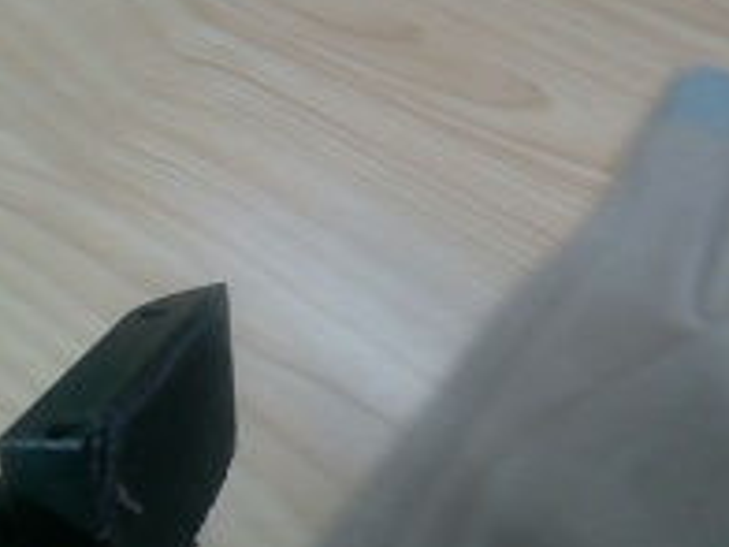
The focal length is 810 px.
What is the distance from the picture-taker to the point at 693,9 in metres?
0.23

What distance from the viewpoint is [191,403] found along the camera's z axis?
0.09 metres

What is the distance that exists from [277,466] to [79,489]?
0.09 m

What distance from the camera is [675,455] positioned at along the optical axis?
0.15 m

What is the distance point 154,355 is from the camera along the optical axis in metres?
0.08

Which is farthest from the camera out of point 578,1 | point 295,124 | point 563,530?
point 578,1

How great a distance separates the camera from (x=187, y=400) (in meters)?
0.09

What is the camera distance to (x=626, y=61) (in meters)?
0.22

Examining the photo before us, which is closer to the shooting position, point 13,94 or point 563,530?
point 563,530

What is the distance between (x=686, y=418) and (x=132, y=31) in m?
0.18

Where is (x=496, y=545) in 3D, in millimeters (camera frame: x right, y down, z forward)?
(24, 50, 145)

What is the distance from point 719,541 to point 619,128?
10.6 cm

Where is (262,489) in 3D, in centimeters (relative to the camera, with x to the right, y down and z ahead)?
(-1.9, 4.1, 15.5)

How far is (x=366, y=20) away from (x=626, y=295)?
113mm

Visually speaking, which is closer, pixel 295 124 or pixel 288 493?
pixel 288 493

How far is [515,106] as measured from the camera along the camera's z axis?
0.21m

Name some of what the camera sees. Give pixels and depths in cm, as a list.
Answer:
- glove (645,474): 15.0 cm

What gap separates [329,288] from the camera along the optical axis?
181 millimetres
